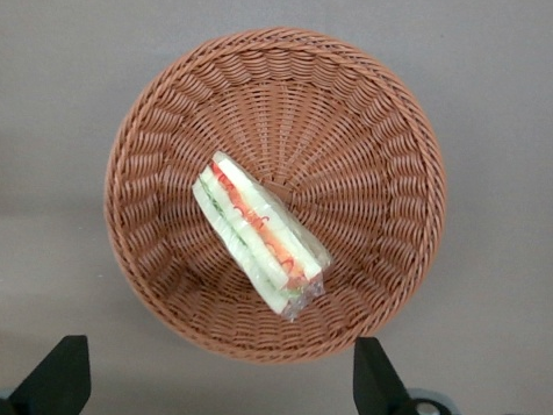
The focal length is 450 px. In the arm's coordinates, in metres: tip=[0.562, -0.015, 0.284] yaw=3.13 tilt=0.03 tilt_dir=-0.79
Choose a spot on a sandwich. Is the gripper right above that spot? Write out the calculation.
Sandwich: at (258, 234)
Going straight down, the gripper lands at: (246, 230)
Error right in the picture ≈ 0.009 m
Error up in the picture ≈ -0.002 m
Picture right, in the arm's axes = (cos(yaw), sin(yaw)) = (cos(3.13), sin(3.13)) = (-1.000, 0.012)
Picture up, in the arm's axes = (-sin(yaw), cos(yaw)) = (-0.012, -1.000)
Move = error right × picture right + error up × picture up = 0.009 × (-1.000, 0.012) + (-0.002) × (-0.012, -1.000) = (-0.009, 0.002) m
Target = tip + move = (0.562, -0.015) + (-0.009, 0.002) = (0.553, -0.013) m
Distance to move = √((-0.009)² + 0.002²) = 0.009 m
Lined up (within 0.02 m)? 0.009 < 0.02, so yes
